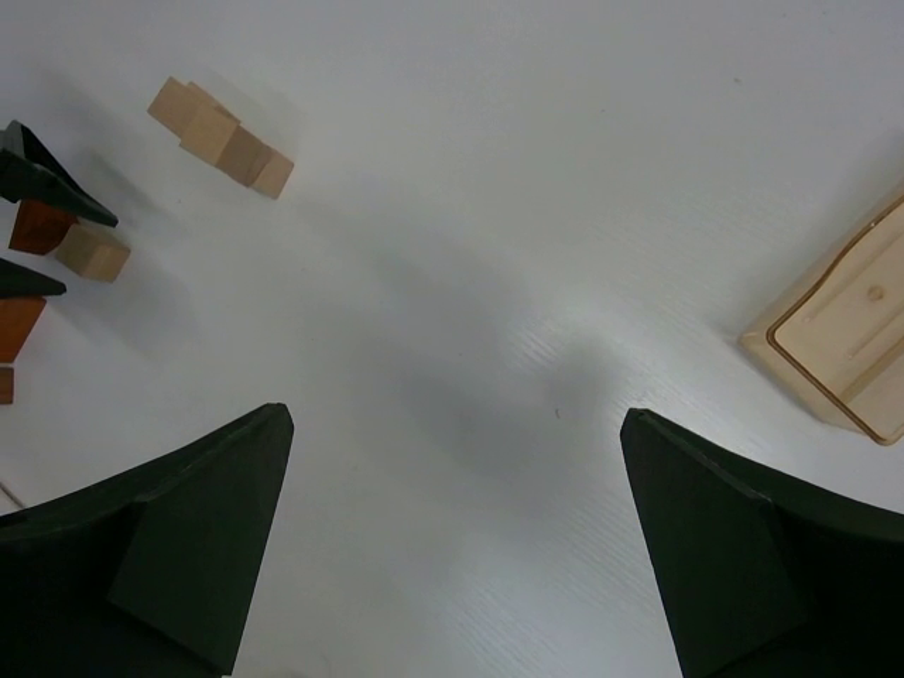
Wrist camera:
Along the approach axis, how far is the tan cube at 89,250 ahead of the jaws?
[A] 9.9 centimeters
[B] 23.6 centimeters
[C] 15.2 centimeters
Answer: [B]
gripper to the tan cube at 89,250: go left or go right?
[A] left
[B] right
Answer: [A]
